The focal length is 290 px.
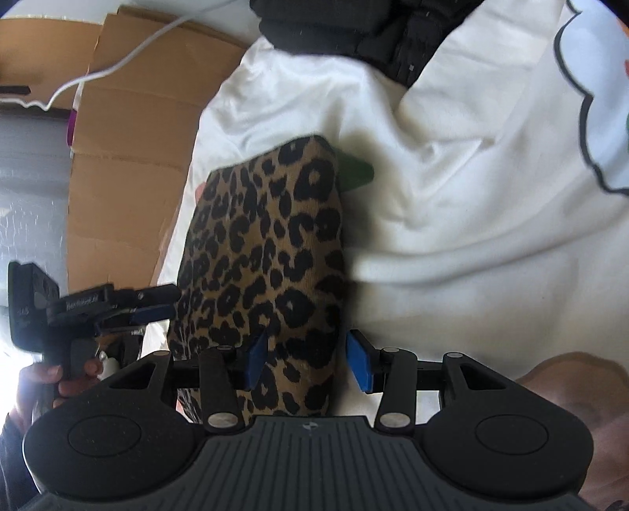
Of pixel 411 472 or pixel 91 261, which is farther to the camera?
pixel 91 261

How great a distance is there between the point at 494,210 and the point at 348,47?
0.142 meters

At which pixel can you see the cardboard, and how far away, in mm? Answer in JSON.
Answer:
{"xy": [129, 137], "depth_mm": 343}

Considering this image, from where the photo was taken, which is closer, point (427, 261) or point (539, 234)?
point (539, 234)

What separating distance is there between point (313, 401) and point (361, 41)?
22.0 centimetres

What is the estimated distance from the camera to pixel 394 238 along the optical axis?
15.3 centimetres

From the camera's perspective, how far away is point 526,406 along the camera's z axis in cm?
5.2

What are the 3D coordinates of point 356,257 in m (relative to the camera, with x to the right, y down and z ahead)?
(0.024, -0.007, 0.163)

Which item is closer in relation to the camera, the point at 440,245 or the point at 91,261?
the point at 440,245

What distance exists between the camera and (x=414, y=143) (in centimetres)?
13.4

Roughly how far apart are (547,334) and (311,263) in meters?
0.117

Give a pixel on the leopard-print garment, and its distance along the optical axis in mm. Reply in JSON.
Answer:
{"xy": [267, 255], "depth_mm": 174}

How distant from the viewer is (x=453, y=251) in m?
0.127

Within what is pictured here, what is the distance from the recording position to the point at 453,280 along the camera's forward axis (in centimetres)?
12.7

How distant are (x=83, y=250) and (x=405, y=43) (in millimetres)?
641

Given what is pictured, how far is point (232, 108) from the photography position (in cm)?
27.7

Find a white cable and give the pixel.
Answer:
(98, 74)

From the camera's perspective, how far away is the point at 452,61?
11.9cm

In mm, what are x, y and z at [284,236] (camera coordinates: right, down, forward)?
(-17, -18, 160)

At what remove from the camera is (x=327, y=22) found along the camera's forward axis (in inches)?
6.14
